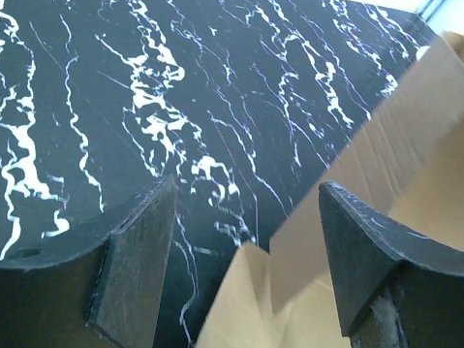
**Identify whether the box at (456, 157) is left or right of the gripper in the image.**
Right.

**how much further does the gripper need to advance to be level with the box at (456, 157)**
Roughly 3 inches.

